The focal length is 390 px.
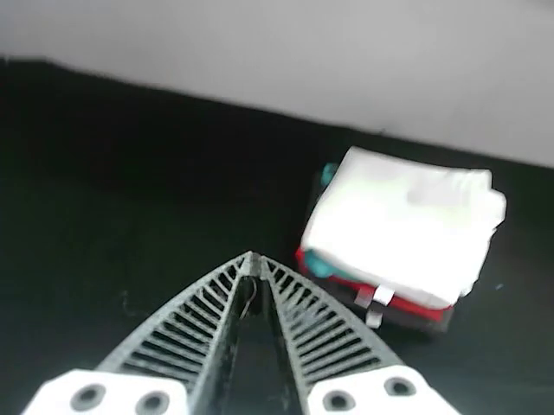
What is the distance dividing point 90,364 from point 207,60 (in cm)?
36.5

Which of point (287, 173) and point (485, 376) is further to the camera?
point (287, 173)

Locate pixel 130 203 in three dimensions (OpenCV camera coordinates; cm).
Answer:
(-16.4, 0.2, 45.5)

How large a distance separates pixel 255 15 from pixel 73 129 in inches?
10.82

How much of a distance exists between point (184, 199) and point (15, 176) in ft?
0.66

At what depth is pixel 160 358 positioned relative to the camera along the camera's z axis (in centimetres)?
8.8

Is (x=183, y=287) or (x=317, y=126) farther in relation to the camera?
(x=317, y=126)

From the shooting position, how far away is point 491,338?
403 mm

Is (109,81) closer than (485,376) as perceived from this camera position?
No

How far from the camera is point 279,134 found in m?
0.54

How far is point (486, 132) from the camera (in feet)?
1.68

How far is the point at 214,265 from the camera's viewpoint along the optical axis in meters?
0.42

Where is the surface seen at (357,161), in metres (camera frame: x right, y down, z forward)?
(0.095, -0.045, 0.435)

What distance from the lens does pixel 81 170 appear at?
476mm

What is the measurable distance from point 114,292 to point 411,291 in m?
0.29

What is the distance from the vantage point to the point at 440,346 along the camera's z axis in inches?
15.51

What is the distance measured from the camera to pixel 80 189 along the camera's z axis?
460 mm

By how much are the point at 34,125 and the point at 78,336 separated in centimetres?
29.2

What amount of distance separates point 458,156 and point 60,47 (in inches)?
21.79

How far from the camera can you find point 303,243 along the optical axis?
1.261 ft

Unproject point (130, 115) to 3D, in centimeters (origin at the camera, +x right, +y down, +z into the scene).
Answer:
(-19.2, -11.8, 53.4)
